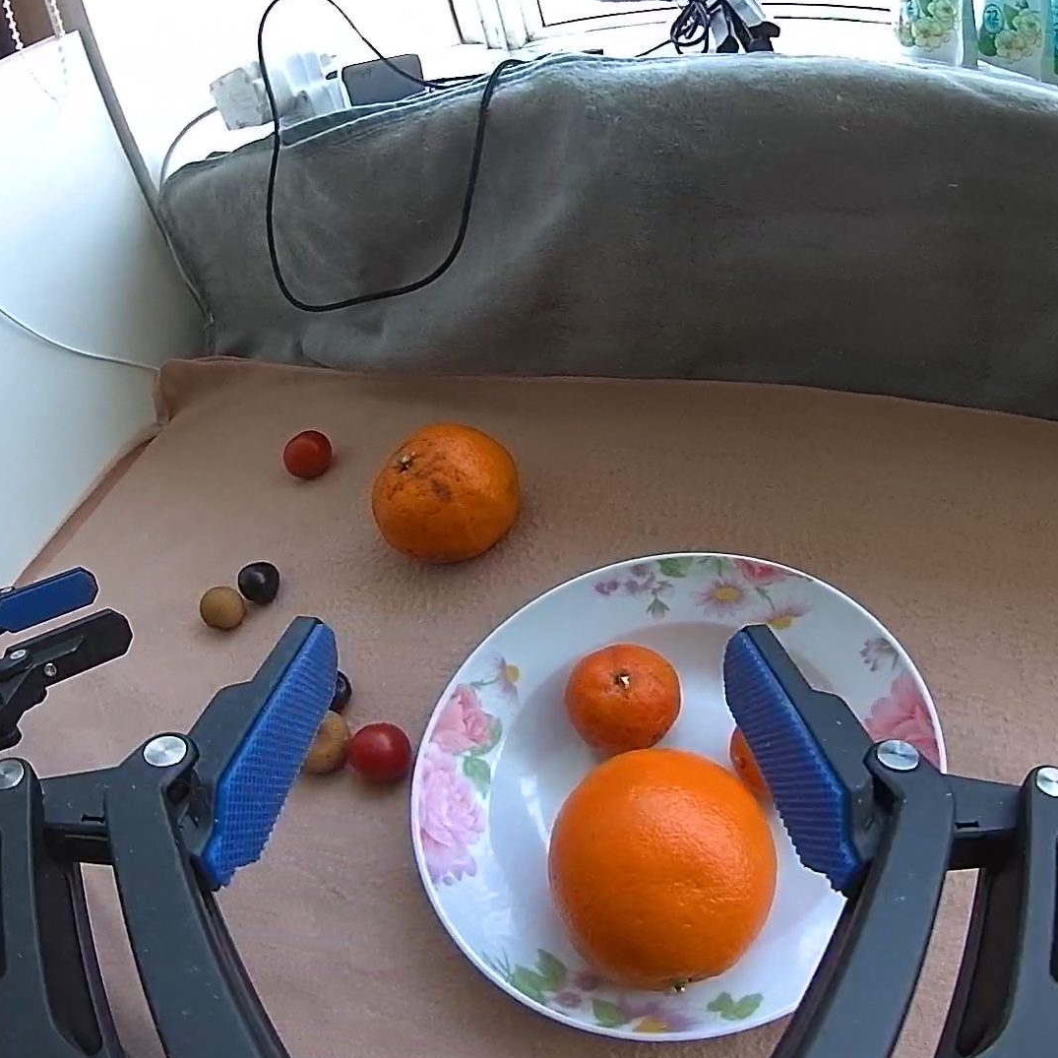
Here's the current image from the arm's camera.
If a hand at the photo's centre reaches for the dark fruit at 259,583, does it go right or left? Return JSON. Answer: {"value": "left"}
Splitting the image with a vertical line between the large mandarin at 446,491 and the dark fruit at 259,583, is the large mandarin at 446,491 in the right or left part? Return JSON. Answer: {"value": "right"}
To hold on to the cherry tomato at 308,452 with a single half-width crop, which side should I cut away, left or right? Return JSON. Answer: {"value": "right"}
